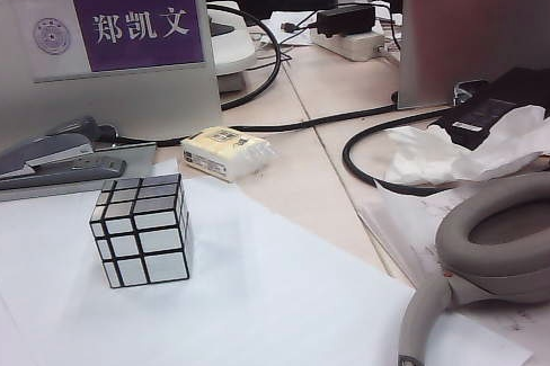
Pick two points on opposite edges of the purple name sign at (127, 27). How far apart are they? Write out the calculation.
Real size ≈ 11.8 cm
Edge pixels: (82, 32), (197, 20)
Apparent size = √((197 − 82)² + (32 − 20)²) = 116 px
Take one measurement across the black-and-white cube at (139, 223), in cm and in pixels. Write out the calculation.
Real size ≈ 7.7 cm
Edge pixels: (134, 178), (147, 282)
Apparent size = √((147 − 134)² + (282 − 178)²) = 105 px
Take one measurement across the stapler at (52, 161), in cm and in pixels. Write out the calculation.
Real size ≈ 5.3 cm
Edge pixels: (49, 130), (55, 184)
Apparent size = √((55 − 49)² + (184 − 130)²) = 54 px
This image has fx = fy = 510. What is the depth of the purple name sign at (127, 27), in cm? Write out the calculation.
Depth = focal length × real size ÷ apparent size = 510 × 11.8 ÷ 116 = 51.9 cm
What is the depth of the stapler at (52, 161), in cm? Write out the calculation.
Depth = focal length × real size ÷ apparent size = 510 × 5.3 ÷ 54 = 50.1 cm
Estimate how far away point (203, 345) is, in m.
0.310
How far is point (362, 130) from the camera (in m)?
0.567
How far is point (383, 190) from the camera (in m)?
0.444
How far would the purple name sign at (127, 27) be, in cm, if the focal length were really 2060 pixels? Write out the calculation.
Depth = focal length × real size ÷ apparent size = 2060 × 11.8 ÷ 116 = 209.6 cm
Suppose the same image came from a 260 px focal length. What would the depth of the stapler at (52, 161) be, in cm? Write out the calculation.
Depth = focal length × real size ÷ apparent size = 260 × 5.3 ÷ 54 = 25.5 cm
